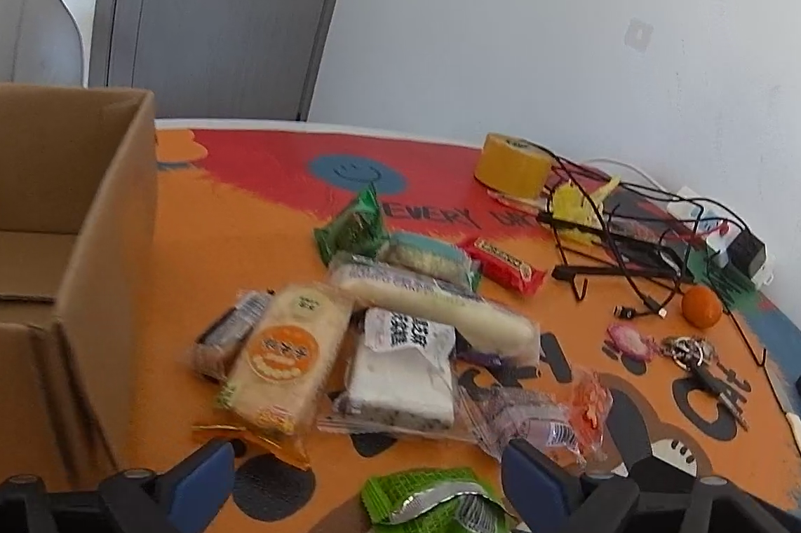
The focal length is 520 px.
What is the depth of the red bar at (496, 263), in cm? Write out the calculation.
Real span ≈ 6.7 cm
Endpoints: (461, 245), (541, 287)
Span in the image = √((541 − 461)² + (287 − 245)²) = 90 px
Depth = focal length × real span / span in the image = 520 × 6.7 / 90 = 38.7 cm
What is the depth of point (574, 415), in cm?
25.8
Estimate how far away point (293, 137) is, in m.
0.519
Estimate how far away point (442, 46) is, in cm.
121.9
